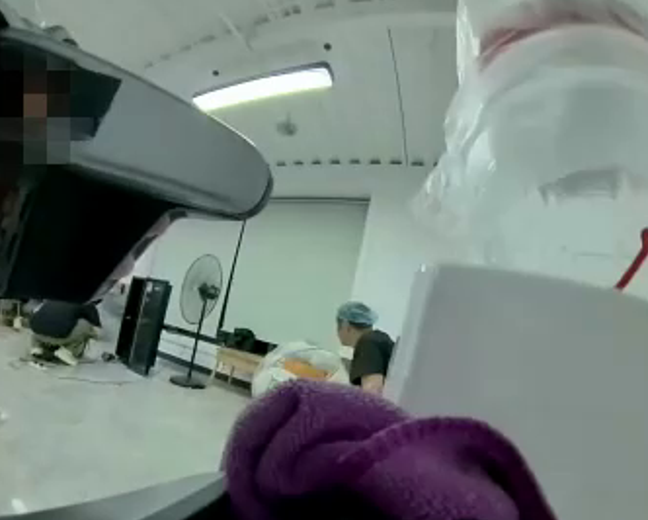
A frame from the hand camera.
camera to the point at (213, 397) distance pls
(Unit: meters)
2.54 metres.
Given the point at (250, 346) and the point at (326, 59), return the one farther from the camera.
The point at (250, 346).
Estimate the camera's range to the point at (426, 235). (Unit: meters)
3.33 metres.
What's the camera's distance to the point at (295, 194)? (Unit: meters)
4.00 metres.
Find the depth of the point at (194, 388). (Unit: meters)
2.70 metres.
quick q: the point at (406, 171) under 9 metres from the cam? True or false?
True.
